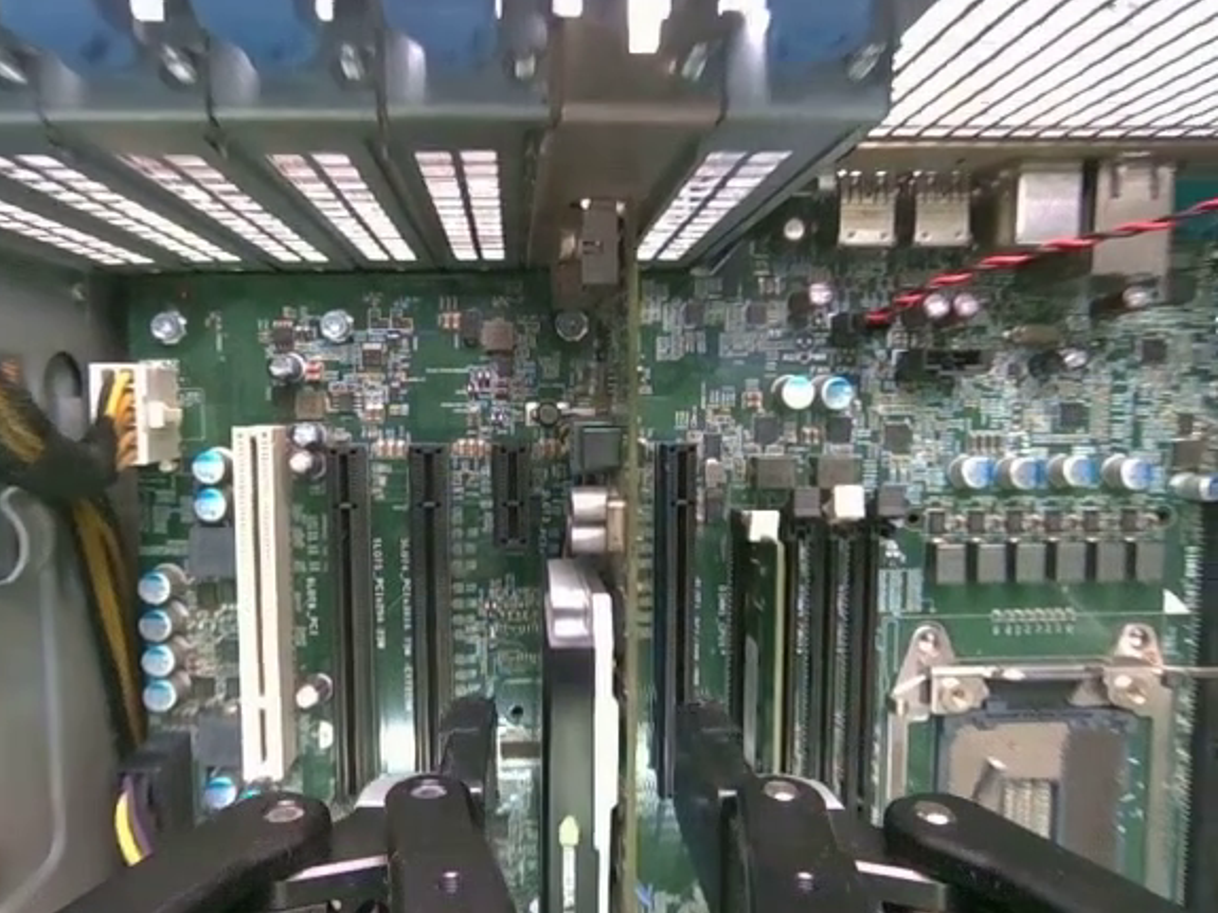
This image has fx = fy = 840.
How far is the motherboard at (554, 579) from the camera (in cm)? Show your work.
True span ≈ 27.3 cm
Edges: (143, 594), (1202, 557)
Apparent span = sqrt((1202 - 143)^2 + (594 - 557)^2) = 1060 px
Distance = focal length * true span / apparent span = 840 * 27.3 / 1060 = 21.6 cm
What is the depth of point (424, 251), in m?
0.18
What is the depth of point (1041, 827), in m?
0.22
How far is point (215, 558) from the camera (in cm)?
20.7
